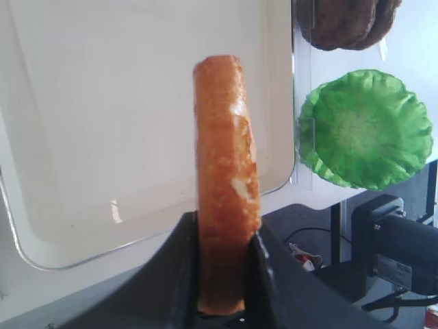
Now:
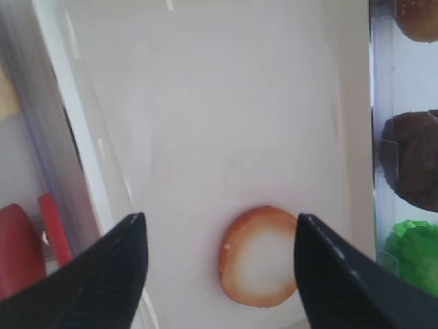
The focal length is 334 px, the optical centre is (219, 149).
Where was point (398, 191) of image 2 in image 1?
[314, 40]
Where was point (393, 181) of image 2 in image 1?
[310, 30]
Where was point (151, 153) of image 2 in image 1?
out of view
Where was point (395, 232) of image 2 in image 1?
[310, 99]
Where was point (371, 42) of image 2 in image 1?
out of view
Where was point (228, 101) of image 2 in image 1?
out of view
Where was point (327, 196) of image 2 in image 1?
[247, 43]
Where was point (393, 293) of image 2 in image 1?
on the gripper
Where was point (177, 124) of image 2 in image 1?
out of view
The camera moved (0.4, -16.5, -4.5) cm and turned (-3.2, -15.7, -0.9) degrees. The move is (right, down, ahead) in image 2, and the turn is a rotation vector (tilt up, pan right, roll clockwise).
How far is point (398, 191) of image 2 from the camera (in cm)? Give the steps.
Match in image 1: (314, 40)
Lens distortion: small
Corrected for the turn = (314, 40) rotated by (3.2, 15.7, 0.9) degrees = (430, 5)
Parallax in y = 5 - 191 = -186 px
Pixels from centre = 5 - 149 = -144 px
Depth = (focal length * move down - pixels from centre * move ahead) / parallax = (334 * (-16.5) - (-144) * (-4.5)) / (-186) = (-5511 - 648) / (-186) = -6159 / (-186) = 33.1 cm
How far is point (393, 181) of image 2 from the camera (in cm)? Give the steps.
Match in image 1: (310, 30)
Lens distortion: small
Corrected for the turn = (310, 30) rotated by (3.2, 15.7, 0.9) degrees = (425, -6)
Parallax in y = -6 - 181 = -187 px
Pixels from centre = -6 - 149 = -155 px
Depth = (focal length * move down - pixels from centre * move ahead) / parallax = (334 * (-16.5) - (-155) * (-4.5)) / (-187) = (-5511 - 697.5) / (-187) = -6208.5 / (-187) = 33.2 cm
